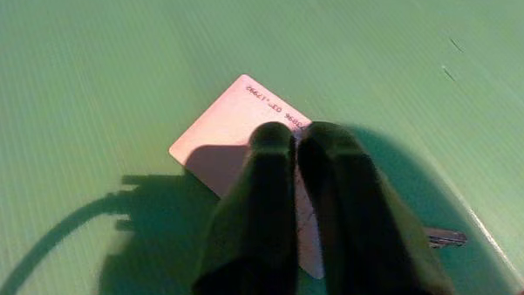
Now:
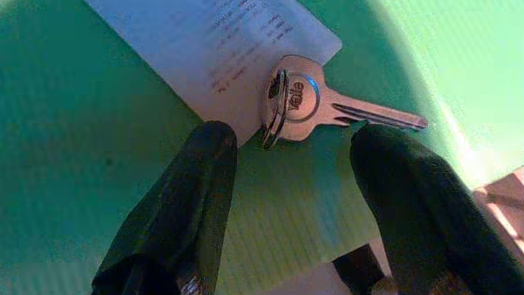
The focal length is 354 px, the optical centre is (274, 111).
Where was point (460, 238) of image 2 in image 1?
on the gripper
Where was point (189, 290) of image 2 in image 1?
on the gripper
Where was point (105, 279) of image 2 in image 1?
on the gripper
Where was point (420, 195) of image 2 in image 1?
on the gripper
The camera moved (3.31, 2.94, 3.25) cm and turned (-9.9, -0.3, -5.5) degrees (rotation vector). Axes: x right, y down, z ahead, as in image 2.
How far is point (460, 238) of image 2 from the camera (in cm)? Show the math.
Match in image 1: it moves with the camera, so can't triangulate
Estimated depth: about 5.9 cm
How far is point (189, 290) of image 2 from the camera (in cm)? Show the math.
Match in image 1: it moves with the camera, so can't triangulate
Estimated depth: about 6.0 cm
